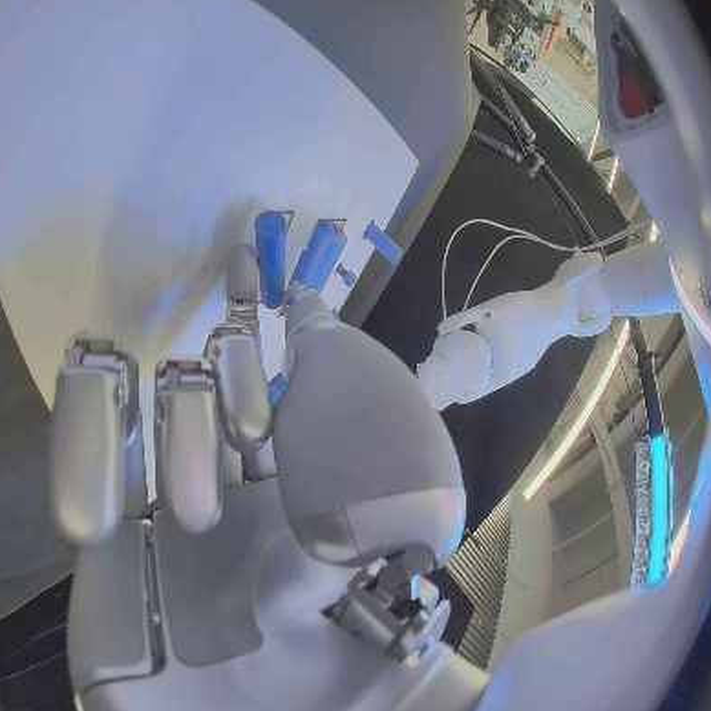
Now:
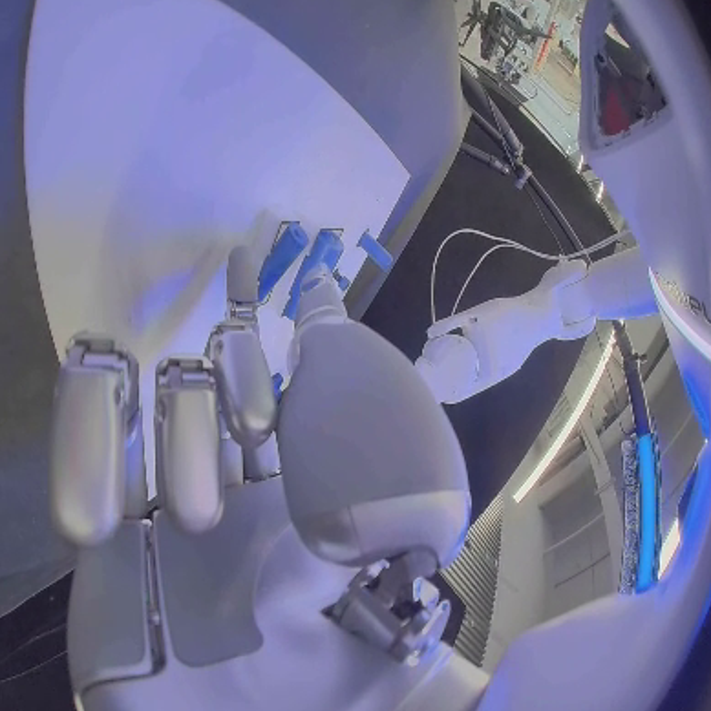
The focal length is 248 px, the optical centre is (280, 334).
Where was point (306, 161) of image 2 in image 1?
[301, 144]
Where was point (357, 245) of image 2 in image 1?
[362, 237]
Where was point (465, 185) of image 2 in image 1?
[476, 174]
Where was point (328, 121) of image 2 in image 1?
[325, 99]
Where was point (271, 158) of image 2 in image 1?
[258, 140]
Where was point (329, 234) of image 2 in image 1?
[330, 226]
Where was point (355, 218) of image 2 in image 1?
[360, 207]
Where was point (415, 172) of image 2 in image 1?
[425, 159]
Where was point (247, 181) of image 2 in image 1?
[231, 168]
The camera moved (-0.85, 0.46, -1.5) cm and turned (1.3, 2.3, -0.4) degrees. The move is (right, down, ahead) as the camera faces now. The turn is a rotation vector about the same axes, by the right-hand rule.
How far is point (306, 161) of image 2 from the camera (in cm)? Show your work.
Same point in image 1: (301, 144)
Lens distortion: too large to triangulate
Depth by eye ~ 13.5 cm
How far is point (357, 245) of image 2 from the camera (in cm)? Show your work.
Same point in image 1: (362, 237)
Lens distortion: too large to triangulate
Depth by eye ~ 28.3 cm
